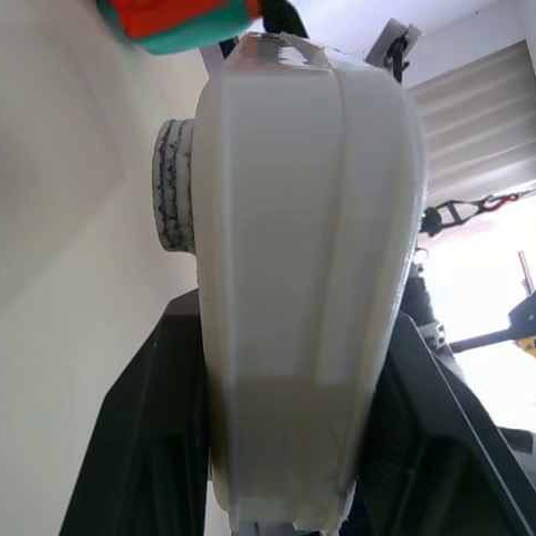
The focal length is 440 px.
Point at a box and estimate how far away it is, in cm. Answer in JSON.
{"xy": [306, 280], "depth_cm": 5.5}
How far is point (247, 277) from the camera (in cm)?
5.5
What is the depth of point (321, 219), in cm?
5.4
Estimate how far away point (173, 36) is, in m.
0.285
